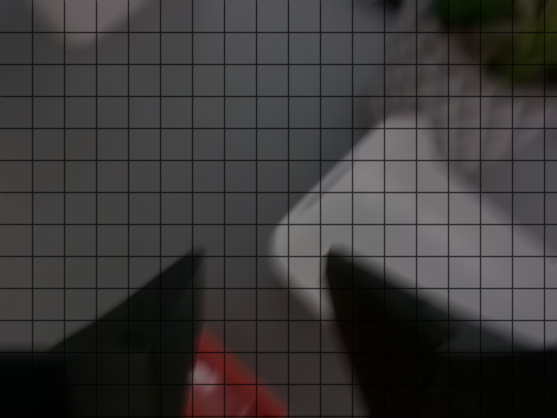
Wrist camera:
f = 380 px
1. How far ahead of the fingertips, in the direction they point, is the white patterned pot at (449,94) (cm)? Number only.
15.8
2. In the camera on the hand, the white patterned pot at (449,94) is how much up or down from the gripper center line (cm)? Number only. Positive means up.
3.9
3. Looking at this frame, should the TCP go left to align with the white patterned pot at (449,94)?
No
